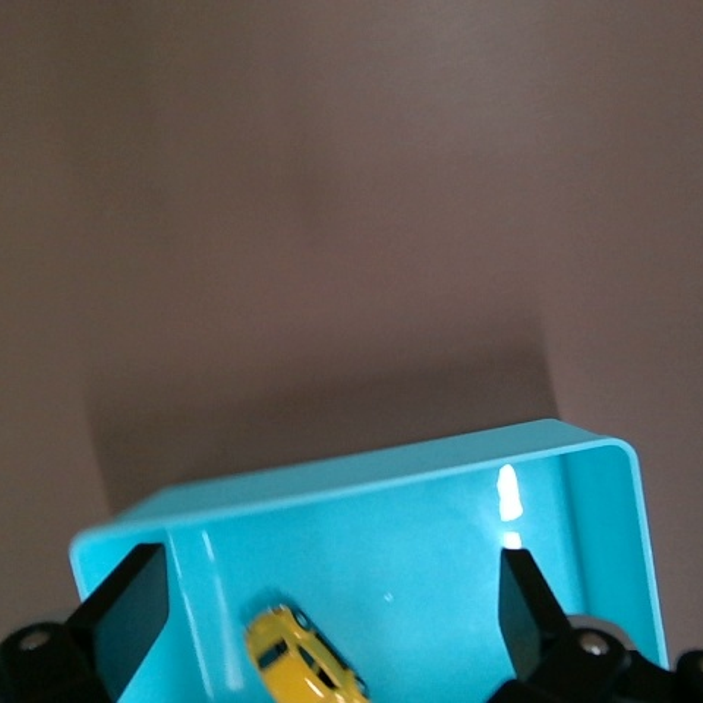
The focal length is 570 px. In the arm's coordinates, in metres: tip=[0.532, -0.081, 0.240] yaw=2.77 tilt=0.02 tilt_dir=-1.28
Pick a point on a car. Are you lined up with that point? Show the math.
Car: pixel (302, 670)
Going straight down, the gripper lands at: (362, 404)
Offset right in the picture ≈ -0.042 m
Offset up in the picture ≈ -0.178 m
Picture right, in the arm's axes = (cos(yaw), sin(yaw)) = (cos(2.77), sin(2.77)) = (-0.932, 0.363)
Picture up, in the arm's axes = (-sin(yaw), cos(yaw)) = (-0.363, -0.932)
Move = offset right × picture right + offset up × picture up = -0.042 × (-0.932, 0.363) + (-0.178) × (-0.363, -0.932) = (0.104, 0.151) m
Goal = tip + move = (0.532, -0.081) + (0.104, 0.151) = (0.636, 0.070) m
Distance to move = √(0.104² + 0.151²) = 0.183 m
Lined up (within 0.02 m)? 0.183 ≥ 0.02, so no
